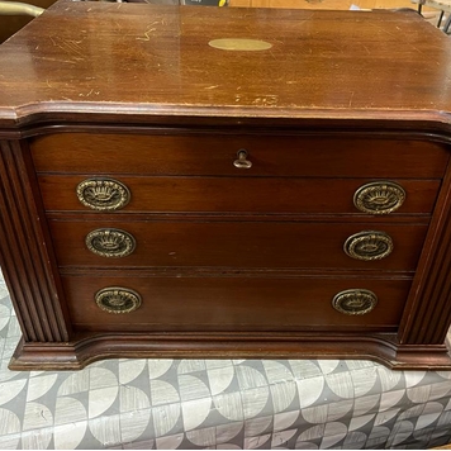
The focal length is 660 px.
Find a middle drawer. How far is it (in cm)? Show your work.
Location: (237, 193)
Edges: (43, 193), (435, 196)
Span in the image = sqrt((435 - 43)^2 + (196 - 193)^2) = 392 px
True span ≈ 38.5 cm
Depth = focal length * true span / span in the image = 660 * 38.5 / 392 = 64.8 cm
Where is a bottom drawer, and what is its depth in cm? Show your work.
Location: (235, 302)
Edges: (67, 302), (404, 302)
Span in the image = 404 - 67 = 337 px
True span ≈ 37.2 cm
Depth = focal length * true span / span in the image = 660 * 37.2 / 337 = 72.9 cm
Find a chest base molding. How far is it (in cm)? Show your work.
Location: (229, 351)
Edges: (17, 351), (450, 351)
Span in the image = 450 - 17 = 433 px
True span ≈ 49.9 cm
Depth = focal length * true span / span in the image = 660 * 49.9 / 433 = 76.1 cm
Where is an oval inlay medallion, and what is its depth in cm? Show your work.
Location: (240, 44)
Edges: (208, 43), (271, 46)
Span in the image = sqrt((271 - 208)^2 + (46 - 43)^2) = 63 px
True span ≈ 7.0 cm
Depth = focal length * true span / span in the image = 660 * 7.0 / 63 = 73.3 cm
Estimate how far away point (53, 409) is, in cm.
69.8
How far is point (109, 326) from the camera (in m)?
0.75
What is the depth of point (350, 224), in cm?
67.3
